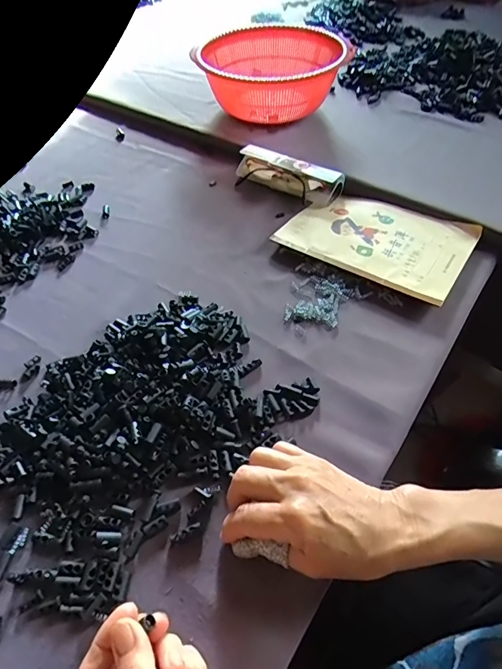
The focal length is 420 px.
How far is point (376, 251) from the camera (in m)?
0.50
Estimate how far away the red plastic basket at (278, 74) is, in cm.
68.1
